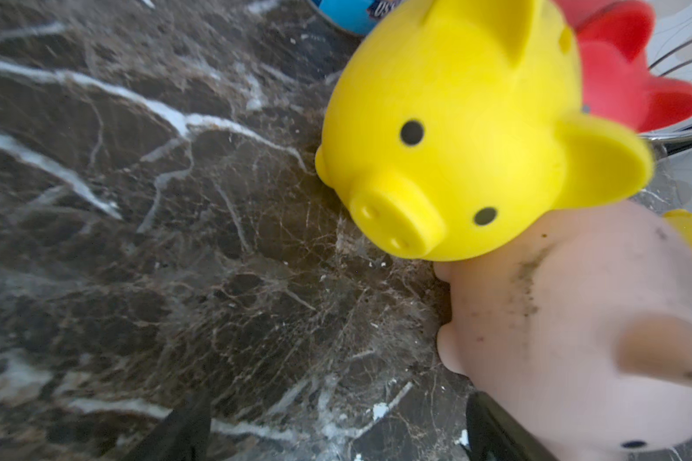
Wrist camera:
[request] Looking at the image, is the blue-labelled tin can at pixel (x=352, y=3) situated on the gripper's left or right?
[1] right
[2] left
[reply] [1] right
[request] How much should the end effector move right or left, up or down, and forward or back to get to the pale pink piggy bank at pixel (x=583, y=332)?
[1] left by 9.2 cm, up by 1.1 cm, forward by 2.1 cm
[2] right by 9.2 cm, up by 1.1 cm, forward by 2.1 cm
[reply] [2] right by 9.2 cm, up by 1.1 cm, forward by 2.1 cm
[request] How far must you still advance to be level with the large yellow piggy bank at pixel (x=463, y=143)?
[1] 10.9 cm
[2] 20.7 cm
[3] 3.0 cm
[4] 5.7 cm
[reply] [3] 3.0 cm
[request] Looking at the image, is the large yellow piggy bank at pixel (x=463, y=143) situated on the gripper's left or right?
[1] right
[2] left
[reply] [1] right
[request] How much approach distance remains between the fingertips and the blue-labelled tin can at pixel (x=352, y=3)?
[1] 28.6 cm
[2] 15.8 cm
[reply] [2] 15.8 cm
